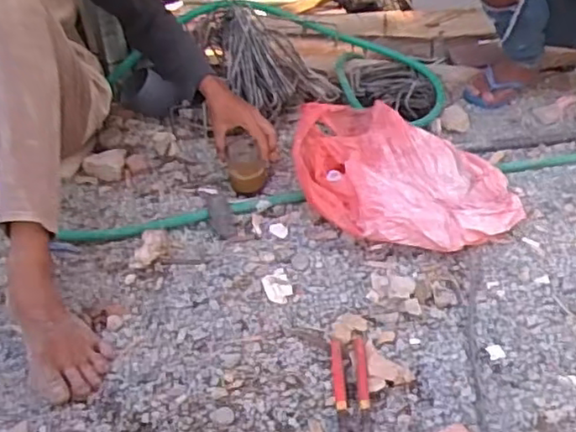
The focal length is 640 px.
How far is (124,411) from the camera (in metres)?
0.817

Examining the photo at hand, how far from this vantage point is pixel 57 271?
1061 mm

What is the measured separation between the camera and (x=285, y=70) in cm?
141.5

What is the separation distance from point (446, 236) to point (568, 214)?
27.9 cm

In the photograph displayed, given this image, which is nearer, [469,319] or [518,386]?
[518,386]

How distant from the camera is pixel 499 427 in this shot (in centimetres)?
77.6

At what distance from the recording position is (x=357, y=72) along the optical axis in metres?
1.518

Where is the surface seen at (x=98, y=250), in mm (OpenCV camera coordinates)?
(-325, 59, 1114)

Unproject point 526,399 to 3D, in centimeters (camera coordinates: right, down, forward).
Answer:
(30.2, 23.3, 81.0)

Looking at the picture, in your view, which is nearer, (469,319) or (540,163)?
(469,319)

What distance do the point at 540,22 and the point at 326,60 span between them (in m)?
0.690

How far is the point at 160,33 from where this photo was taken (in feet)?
4.045

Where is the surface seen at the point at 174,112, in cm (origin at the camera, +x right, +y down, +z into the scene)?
(-25.3, -23.0, 142.8)

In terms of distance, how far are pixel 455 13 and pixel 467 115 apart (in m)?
0.645

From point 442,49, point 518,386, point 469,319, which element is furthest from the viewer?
point 442,49

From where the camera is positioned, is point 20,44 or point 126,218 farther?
point 126,218

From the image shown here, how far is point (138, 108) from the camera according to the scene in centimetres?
147.1

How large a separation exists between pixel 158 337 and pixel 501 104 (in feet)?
3.244

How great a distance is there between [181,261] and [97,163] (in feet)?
1.266

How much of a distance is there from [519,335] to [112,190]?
799 millimetres

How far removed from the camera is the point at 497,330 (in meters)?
0.905

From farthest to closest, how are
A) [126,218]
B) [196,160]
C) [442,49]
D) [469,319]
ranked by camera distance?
[442,49], [196,160], [126,218], [469,319]

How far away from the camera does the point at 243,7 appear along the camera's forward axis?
136.0 cm
